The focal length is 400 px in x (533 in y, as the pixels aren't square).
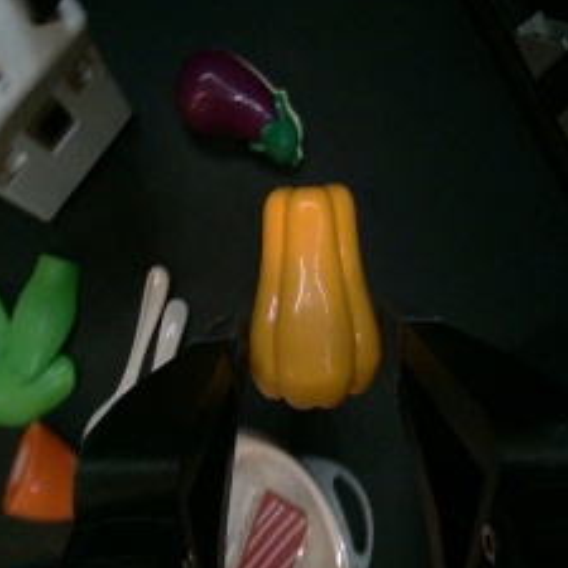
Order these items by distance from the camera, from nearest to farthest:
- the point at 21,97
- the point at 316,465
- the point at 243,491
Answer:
1. the point at 21,97
2. the point at 243,491
3. the point at 316,465

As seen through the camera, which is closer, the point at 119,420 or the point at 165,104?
the point at 119,420

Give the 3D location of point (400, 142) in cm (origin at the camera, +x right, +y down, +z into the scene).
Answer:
(8.0, -7.3, 27.0)

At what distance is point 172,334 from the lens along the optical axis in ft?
0.772

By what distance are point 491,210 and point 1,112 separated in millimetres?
278

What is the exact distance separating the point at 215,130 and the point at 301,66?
7.5cm

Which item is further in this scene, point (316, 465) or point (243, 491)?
point (316, 465)

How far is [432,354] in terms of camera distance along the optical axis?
9.7 cm

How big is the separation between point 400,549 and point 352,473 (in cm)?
4.5

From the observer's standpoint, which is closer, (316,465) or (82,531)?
(82,531)

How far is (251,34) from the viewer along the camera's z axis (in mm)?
270

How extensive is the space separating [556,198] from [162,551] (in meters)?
0.306

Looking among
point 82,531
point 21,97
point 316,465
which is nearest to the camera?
point 82,531

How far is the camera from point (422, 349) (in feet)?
0.334

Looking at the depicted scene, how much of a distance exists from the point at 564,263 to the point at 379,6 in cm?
18.9

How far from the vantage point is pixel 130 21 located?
266mm

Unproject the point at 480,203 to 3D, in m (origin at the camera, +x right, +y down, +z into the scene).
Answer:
(0.137, -0.042, 0.269)

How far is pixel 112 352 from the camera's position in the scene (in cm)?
24.2

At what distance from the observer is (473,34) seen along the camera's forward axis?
28.1 cm

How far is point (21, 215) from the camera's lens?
24.8 cm

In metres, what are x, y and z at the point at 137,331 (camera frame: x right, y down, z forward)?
(-0.086, 0.021, 0.237)

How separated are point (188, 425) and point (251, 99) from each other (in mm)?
182

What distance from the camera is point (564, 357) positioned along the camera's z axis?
0.262 m
